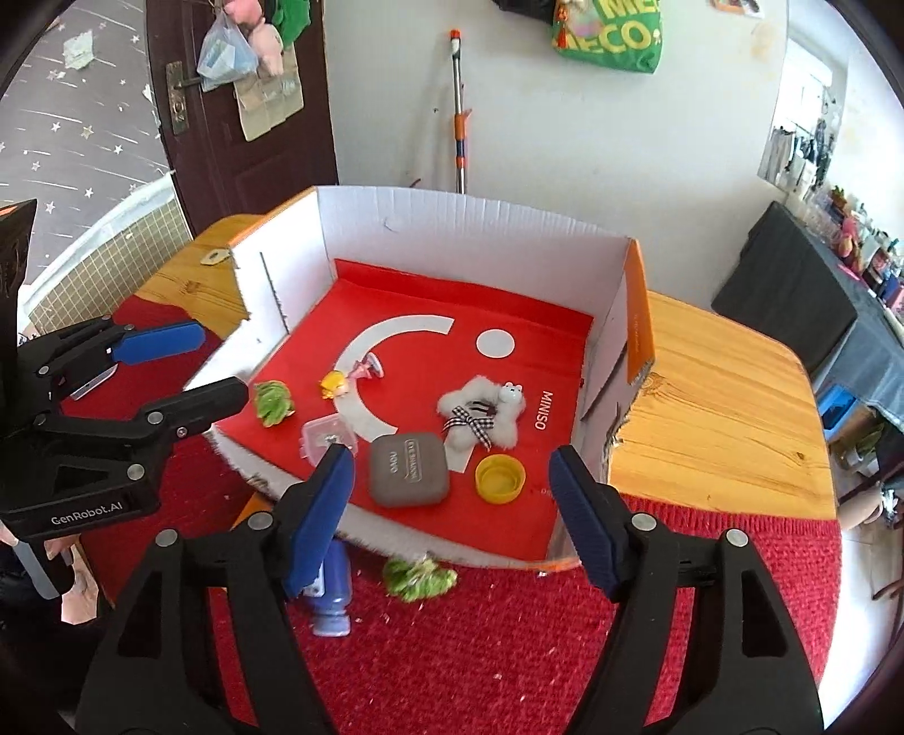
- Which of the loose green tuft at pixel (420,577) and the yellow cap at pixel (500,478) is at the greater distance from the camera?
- the yellow cap
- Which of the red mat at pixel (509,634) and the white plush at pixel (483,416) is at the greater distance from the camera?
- the white plush
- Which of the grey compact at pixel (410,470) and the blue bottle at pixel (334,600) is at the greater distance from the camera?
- the grey compact
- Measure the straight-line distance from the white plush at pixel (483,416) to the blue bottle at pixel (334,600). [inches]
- 5.8 in
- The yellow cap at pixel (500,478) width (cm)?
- 3.0 cm
